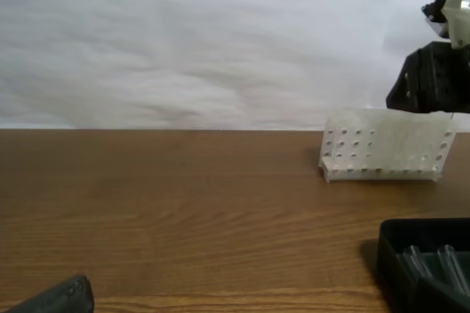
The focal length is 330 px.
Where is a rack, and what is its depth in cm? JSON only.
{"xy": [384, 144], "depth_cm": 46.6}
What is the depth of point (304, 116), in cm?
63.3
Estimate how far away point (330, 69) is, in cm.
58.8
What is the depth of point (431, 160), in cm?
48.5
